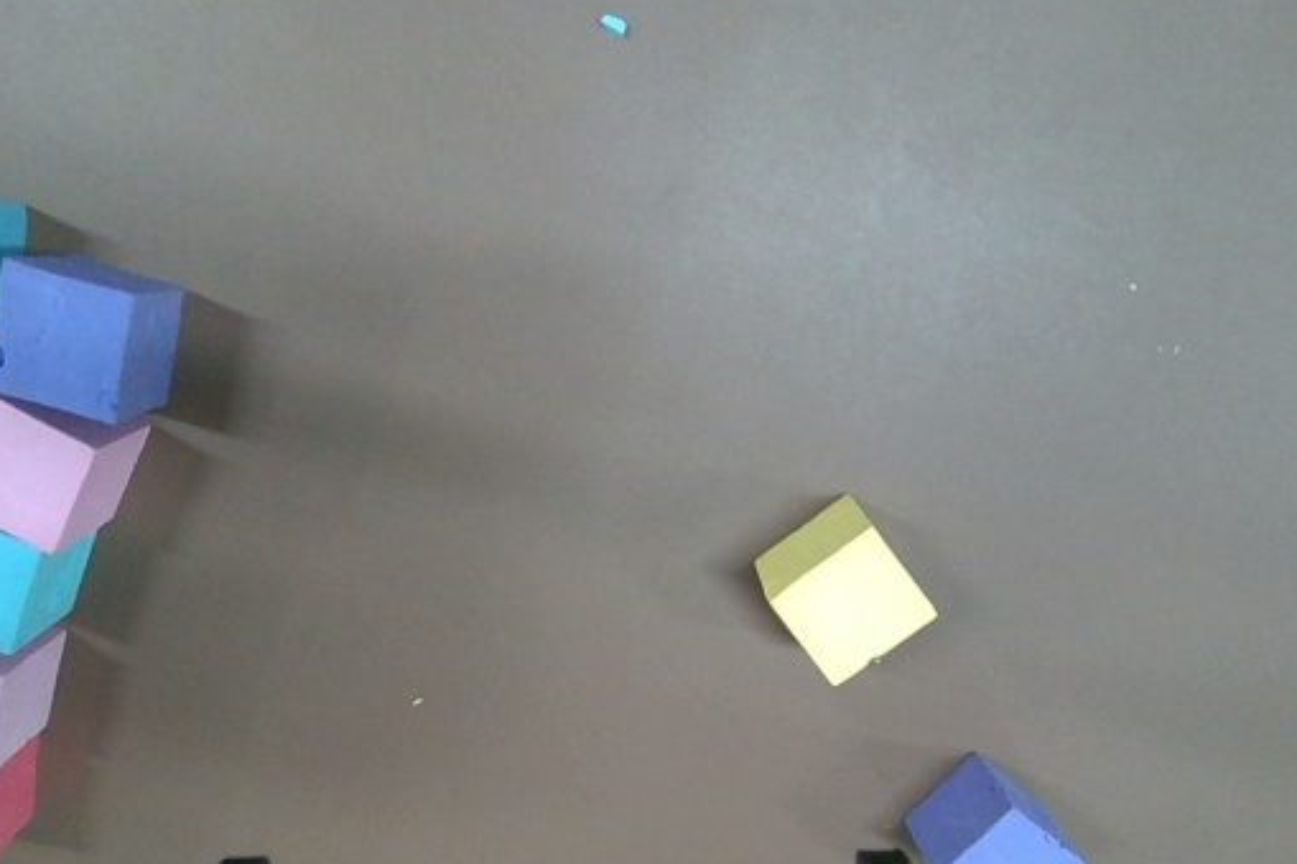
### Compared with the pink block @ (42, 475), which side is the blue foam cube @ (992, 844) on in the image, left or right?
right

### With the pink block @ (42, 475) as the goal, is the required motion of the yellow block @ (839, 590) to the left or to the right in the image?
left

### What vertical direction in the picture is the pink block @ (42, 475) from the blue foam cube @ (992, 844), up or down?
up

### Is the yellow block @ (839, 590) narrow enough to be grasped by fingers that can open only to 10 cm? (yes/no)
yes

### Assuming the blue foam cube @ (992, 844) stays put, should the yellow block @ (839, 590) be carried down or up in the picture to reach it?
down

